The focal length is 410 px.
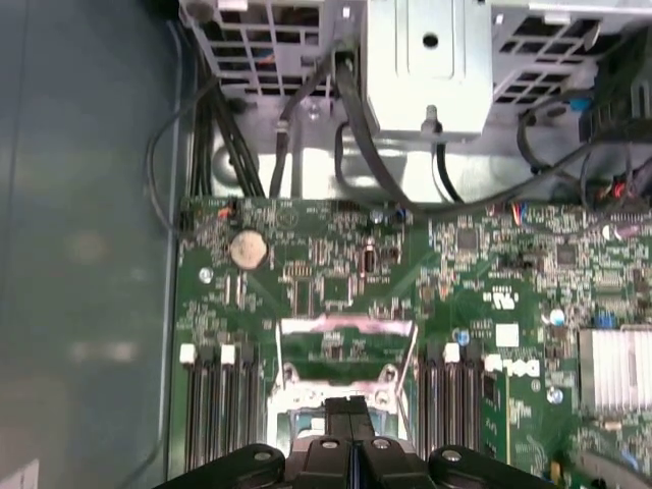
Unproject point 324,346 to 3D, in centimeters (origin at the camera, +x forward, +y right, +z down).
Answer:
(22.2, 0.0, 5.4)

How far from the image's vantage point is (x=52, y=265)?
12.2cm

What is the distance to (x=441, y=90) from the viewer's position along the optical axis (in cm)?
15.1

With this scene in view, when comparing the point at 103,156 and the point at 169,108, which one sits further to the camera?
the point at 169,108

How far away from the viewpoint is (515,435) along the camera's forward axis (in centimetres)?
22.0

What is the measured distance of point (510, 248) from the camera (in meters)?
0.230

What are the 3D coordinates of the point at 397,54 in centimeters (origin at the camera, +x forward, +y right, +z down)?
(15.3, 2.8, -7.4)

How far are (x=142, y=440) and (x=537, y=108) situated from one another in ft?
0.882

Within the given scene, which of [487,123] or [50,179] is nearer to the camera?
[50,179]

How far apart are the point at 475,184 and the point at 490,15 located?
108 millimetres

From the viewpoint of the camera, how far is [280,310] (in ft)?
0.732

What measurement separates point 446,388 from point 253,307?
0.114 meters

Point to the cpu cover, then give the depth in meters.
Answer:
[346, 322], 0.223 meters

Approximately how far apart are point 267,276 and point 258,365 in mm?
48

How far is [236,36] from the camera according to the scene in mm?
182

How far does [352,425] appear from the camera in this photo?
0.129 metres

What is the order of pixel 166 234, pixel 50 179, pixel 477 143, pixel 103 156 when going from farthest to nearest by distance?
1. pixel 477 143
2. pixel 166 234
3. pixel 103 156
4. pixel 50 179

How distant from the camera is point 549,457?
220 mm
